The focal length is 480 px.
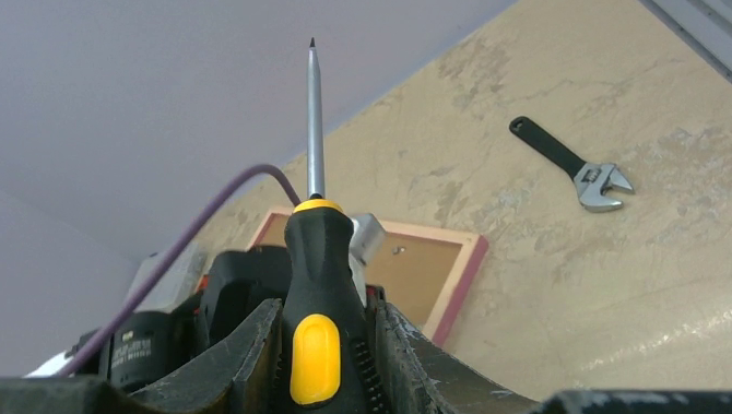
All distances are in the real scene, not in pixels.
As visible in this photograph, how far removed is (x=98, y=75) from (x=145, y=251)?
0.474 metres

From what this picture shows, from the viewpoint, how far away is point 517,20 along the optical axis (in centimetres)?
71.5

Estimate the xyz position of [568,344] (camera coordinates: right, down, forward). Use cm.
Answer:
(17.1, 11.7, 40.4)

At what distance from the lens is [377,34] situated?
77.3cm

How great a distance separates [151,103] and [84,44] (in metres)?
0.135

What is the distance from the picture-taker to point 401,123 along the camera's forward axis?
753 mm

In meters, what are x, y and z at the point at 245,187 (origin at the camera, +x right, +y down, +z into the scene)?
(-0.256, -0.041, 0.993)

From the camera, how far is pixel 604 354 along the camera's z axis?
0.383 m

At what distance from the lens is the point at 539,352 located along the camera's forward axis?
415mm

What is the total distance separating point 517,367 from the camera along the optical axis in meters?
0.419

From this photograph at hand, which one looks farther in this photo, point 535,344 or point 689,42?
point 689,42

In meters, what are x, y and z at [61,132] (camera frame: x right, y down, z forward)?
(-0.574, -0.140, 0.863)

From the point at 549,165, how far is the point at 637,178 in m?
0.093

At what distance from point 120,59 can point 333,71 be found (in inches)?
13.91

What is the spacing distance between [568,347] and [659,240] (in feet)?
0.386

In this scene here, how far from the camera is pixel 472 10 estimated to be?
2.487 feet

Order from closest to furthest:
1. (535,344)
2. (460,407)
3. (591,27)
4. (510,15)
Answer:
1. (460,407)
2. (535,344)
3. (591,27)
4. (510,15)

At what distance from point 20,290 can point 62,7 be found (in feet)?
1.819

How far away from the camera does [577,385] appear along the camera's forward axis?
0.381 m

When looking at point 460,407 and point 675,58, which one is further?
point 675,58

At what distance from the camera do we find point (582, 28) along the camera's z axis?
0.616 metres

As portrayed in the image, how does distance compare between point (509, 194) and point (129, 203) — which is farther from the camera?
point (129, 203)

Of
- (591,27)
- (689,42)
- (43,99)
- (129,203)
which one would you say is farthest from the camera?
(129,203)
